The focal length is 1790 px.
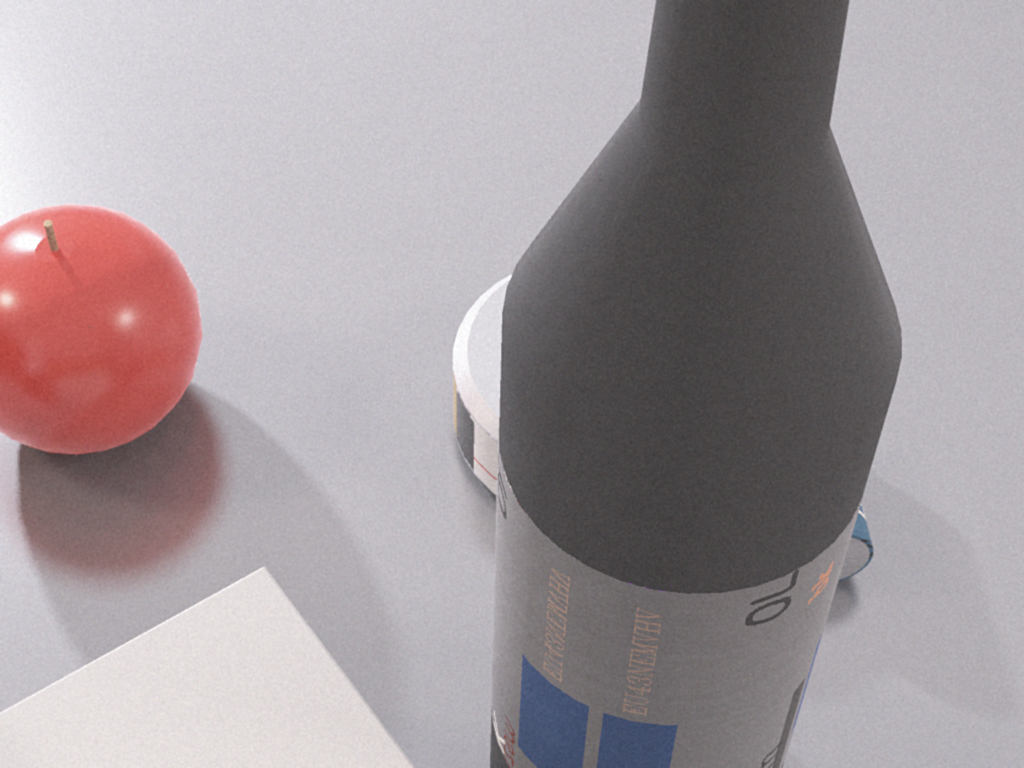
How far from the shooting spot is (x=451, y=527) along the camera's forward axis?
0.535m

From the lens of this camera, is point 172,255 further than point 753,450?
Yes

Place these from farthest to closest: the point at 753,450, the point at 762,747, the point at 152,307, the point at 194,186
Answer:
the point at 194,186
the point at 152,307
the point at 762,747
the point at 753,450

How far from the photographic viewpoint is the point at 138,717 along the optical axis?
1.376 feet

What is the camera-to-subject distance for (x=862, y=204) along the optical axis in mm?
626

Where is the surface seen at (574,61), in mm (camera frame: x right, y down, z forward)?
(23, -121, 671)

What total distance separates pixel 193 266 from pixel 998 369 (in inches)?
10.52

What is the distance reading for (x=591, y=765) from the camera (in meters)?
0.405

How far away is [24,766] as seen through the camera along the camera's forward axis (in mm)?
411

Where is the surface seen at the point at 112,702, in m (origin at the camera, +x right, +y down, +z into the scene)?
(-0.094, 0.075, 0.422)

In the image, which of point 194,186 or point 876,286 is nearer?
point 876,286

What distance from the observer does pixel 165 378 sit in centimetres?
51.9

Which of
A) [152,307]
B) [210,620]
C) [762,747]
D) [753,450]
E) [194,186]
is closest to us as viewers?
[753,450]

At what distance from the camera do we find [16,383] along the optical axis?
50.3cm

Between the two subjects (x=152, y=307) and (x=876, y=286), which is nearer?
(x=876, y=286)

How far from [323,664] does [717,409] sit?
15.8 cm

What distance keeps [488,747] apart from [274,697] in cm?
8.6

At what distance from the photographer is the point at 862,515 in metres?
0.515

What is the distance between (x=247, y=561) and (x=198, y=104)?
202 millimetres

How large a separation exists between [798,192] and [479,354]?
0.245m

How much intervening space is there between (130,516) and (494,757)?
0.145m

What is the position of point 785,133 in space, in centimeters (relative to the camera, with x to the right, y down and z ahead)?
(4.3, -4.0, 28.4)

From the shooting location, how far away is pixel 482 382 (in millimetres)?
525
